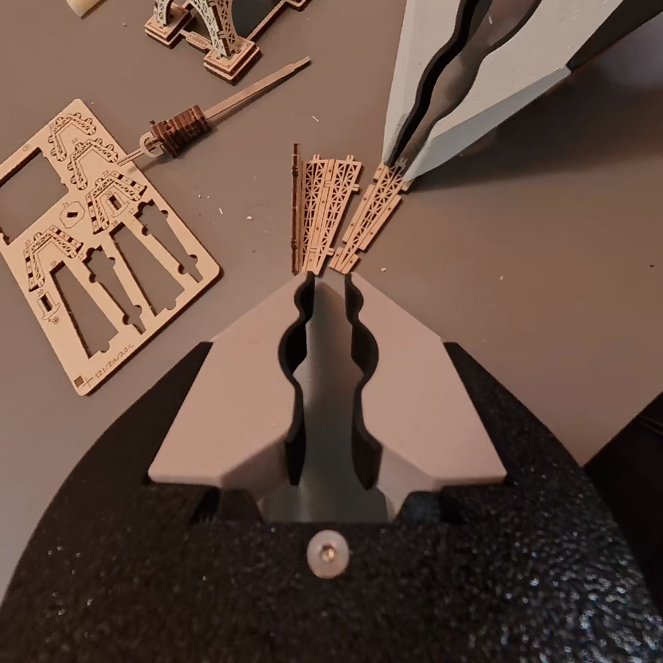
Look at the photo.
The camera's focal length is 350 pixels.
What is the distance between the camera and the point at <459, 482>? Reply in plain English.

65 millimeters or so.

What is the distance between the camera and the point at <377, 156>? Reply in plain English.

164 millimeters or so.

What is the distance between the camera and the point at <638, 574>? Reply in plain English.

54 millimeters or so.

